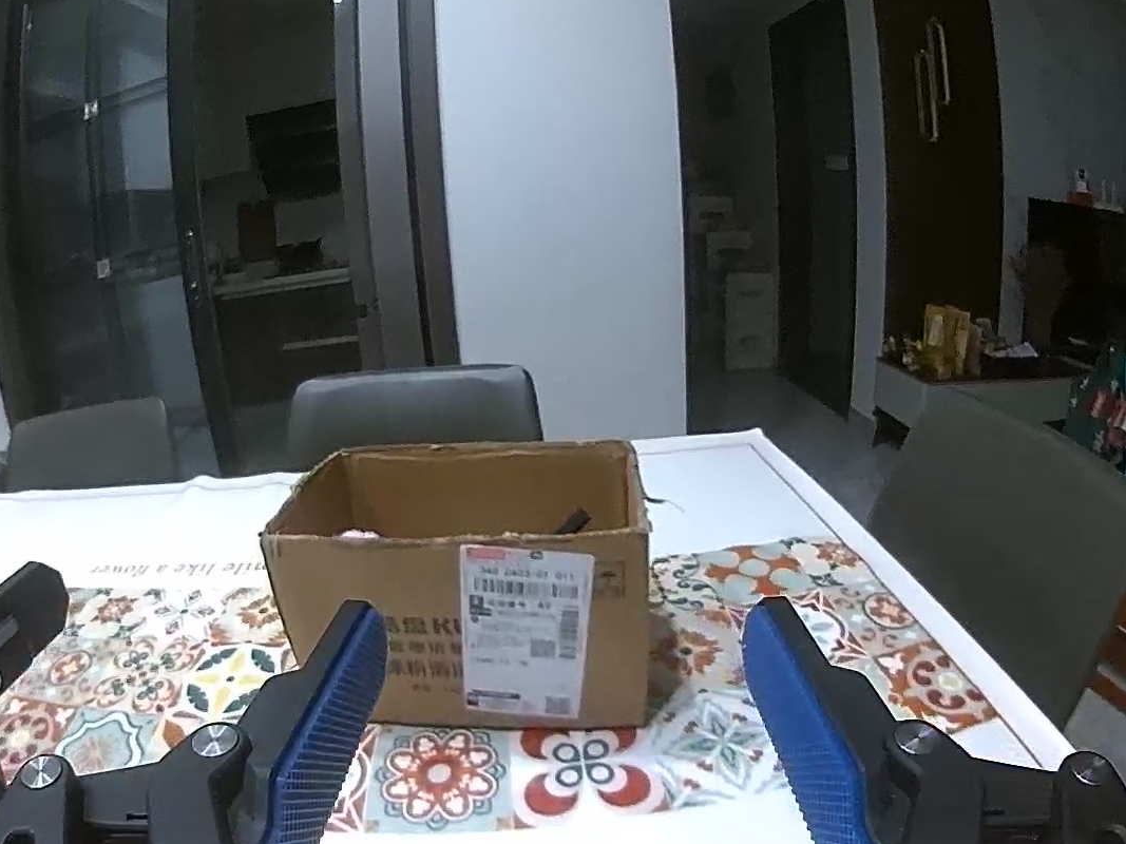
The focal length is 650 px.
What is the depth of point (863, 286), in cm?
263.4
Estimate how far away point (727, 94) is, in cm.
341.1
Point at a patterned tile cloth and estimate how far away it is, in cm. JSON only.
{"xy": [139, 668], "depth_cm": 45.0}
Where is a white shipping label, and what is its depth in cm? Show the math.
Position in the image: (527, 601)
Edges: (464, 628), (587, 637)
Apparent size = √((587 - 464)² + (637 - 628)²) = 123 px
Actual size ≈ 7.2 cm
Depth = focal length · actual size / apparent size = 650 · 7.2 / 123 = 38.0 cm
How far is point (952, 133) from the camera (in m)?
2.170
